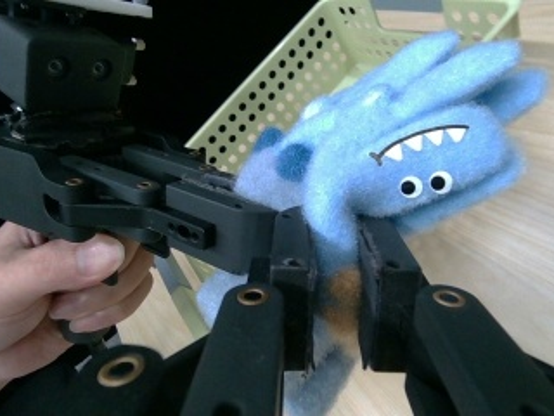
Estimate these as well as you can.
Quick one: depth of the surface at (x=262, y=250)? Reply in plain English. Answer: That's 4.8 inches.
Compare the depth of the surface at (x=518, y=240) and the surface at (x=373, y=304). Which is farther? Reply in plain English. Answer: It would be the surface at (x=518, y=240).
Which has the lower depth value, the surface at (x=61, y=97) or the surface at (x=307, y=226)? Reply in plain English. Answer: Going with the surface at (x=307, y=226).
Where along the depth axis is the surface at (x=395, y=305), counting from the camera? Reply in plain English. Answer: Estimated at 2.8 inches.
Estimate depth: the surface at (x=19, y=19). Reply in plain English. Answer: It's 6.0 inches away.
The surface at (x=61, y=97) to the surface at (x=395, y=305), how far? Reply in plain English. Answer: 6.3 inches or so.
Estimate the real-world distance between the surface at (x=373, y=304) and the surface at (x=518, y=240). Reply in plain English. Answer: approx 8.1 inches
